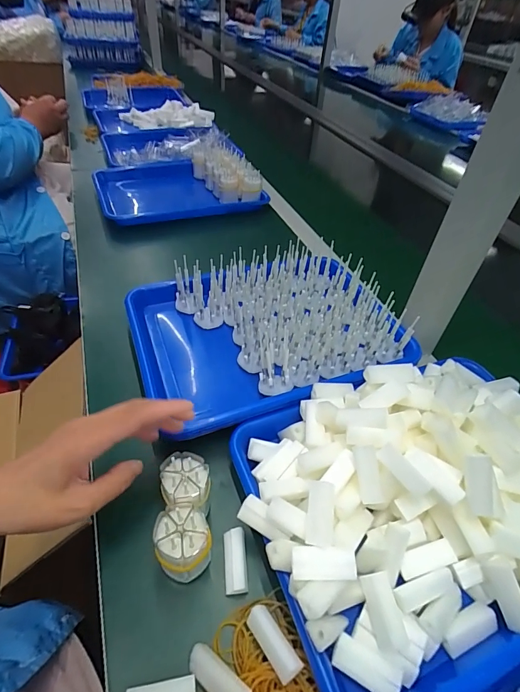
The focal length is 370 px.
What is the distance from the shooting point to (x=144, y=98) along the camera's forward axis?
1.342 m

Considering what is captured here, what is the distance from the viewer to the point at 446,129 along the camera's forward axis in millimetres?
1410

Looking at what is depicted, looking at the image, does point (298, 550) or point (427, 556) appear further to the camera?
point (427, 556)

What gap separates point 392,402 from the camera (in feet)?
1.126

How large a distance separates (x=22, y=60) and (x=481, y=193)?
2.706m

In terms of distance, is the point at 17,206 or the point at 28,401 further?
the point at 17,206

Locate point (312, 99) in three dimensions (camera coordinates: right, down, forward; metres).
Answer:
(0.314, -1.470, 2.166)

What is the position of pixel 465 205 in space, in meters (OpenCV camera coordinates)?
(0.209, -0.143, 0.370)

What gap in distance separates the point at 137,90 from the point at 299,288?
50.91 inches

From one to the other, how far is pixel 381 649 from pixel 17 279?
107.3 cm

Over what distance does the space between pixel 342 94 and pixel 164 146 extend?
1.555 metres

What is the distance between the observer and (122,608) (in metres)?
0.308

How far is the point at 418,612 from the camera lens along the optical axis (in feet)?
0.931

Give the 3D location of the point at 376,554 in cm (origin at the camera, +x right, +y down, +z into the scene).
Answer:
(9.2, 16.4, 29.6)

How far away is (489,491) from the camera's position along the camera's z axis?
279 millimetres

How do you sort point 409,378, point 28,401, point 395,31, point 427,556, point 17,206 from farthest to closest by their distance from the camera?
point 395,31 → point 17,206 → point 28,401 → point 409,378 → point 427,556

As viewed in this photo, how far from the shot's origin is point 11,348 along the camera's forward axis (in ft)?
2.554

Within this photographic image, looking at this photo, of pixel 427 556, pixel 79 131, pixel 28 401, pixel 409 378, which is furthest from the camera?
pixel 79 131

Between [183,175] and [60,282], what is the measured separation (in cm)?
45.1

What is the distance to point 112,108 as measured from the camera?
1217 millimetres

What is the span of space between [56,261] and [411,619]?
1060 millimetres

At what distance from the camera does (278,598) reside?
0.991ft

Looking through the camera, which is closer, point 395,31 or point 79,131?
point 79,131
